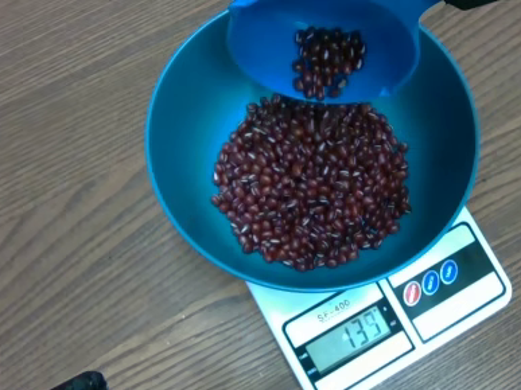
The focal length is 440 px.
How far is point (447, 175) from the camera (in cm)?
24.4
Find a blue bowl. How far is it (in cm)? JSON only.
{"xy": [206, 92], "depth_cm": 25.7}
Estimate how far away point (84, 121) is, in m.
0.33
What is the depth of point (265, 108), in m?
0.28
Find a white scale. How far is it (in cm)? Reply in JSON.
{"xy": [353, 334], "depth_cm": 27.8}
